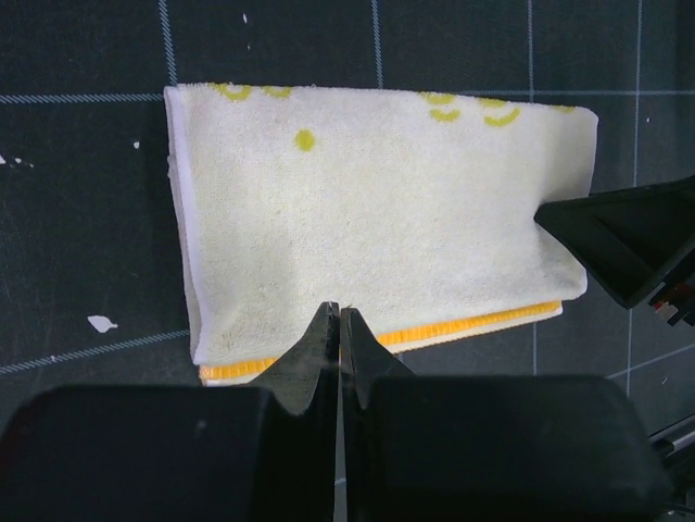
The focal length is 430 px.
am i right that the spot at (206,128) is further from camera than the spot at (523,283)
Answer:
nope
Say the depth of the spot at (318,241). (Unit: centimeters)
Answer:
20.7cm
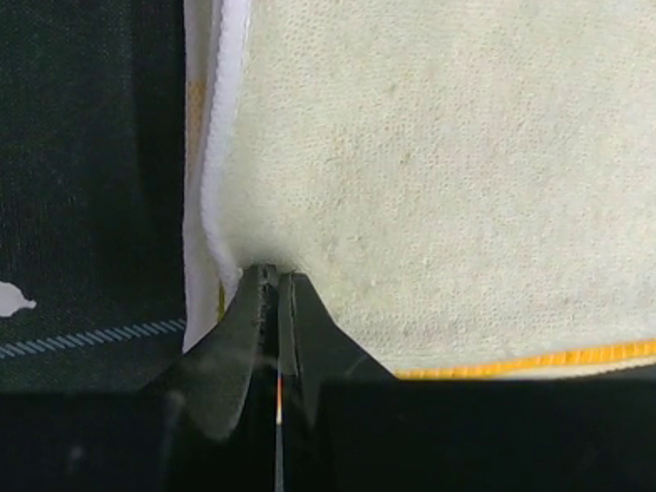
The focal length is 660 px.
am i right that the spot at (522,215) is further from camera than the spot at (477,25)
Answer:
yep
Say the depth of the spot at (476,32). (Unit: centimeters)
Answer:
14.7cm
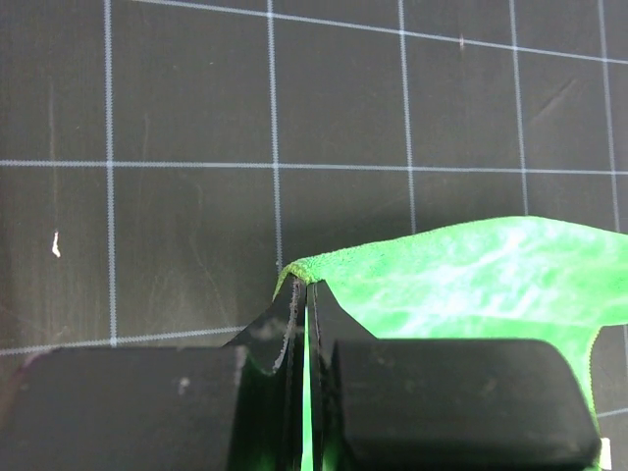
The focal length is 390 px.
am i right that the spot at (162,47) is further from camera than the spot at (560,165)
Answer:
nope
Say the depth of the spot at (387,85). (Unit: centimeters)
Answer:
29.4cm
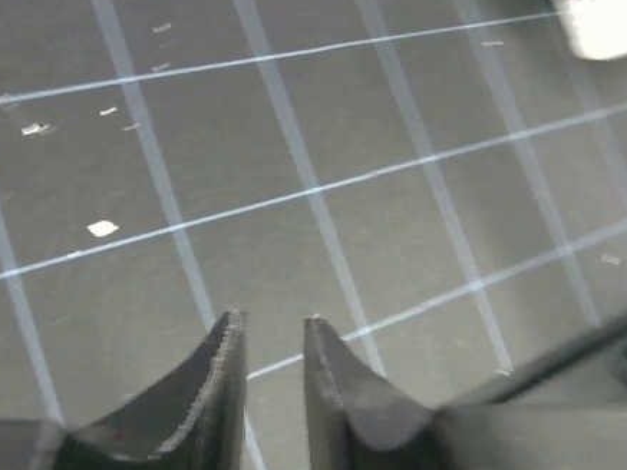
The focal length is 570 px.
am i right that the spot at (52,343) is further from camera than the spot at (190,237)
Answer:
nope
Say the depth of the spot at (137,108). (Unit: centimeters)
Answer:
38.0cm
